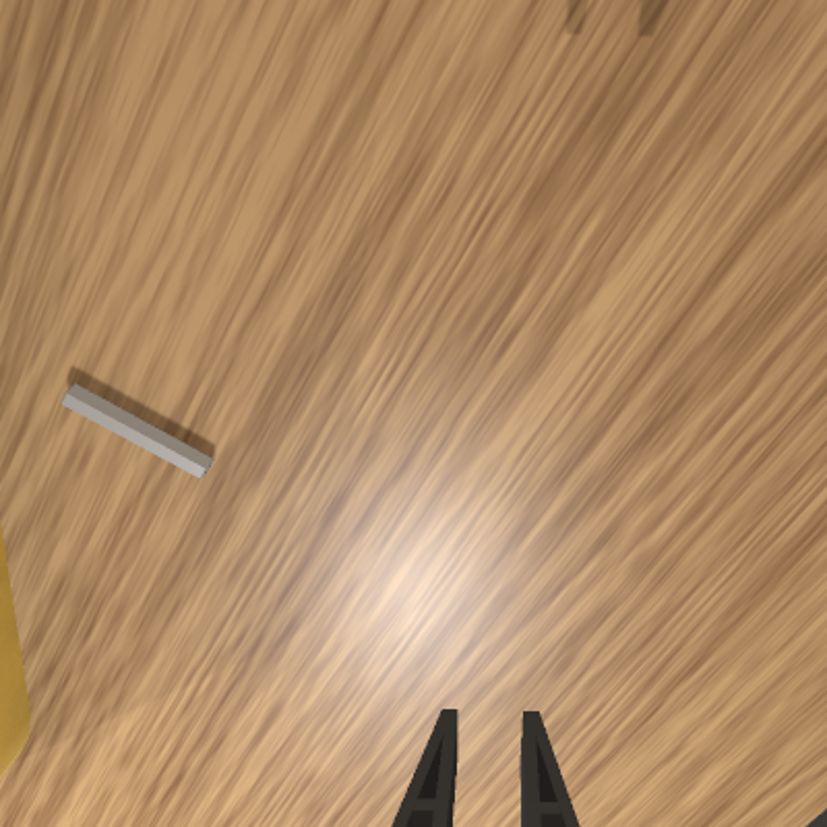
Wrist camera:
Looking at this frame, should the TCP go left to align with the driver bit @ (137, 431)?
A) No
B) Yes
B

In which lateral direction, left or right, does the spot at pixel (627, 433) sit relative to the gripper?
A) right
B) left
A

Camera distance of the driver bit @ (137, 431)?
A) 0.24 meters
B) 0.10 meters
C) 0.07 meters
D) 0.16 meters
A

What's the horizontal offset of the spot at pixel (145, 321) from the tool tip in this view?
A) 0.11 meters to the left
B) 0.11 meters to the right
A

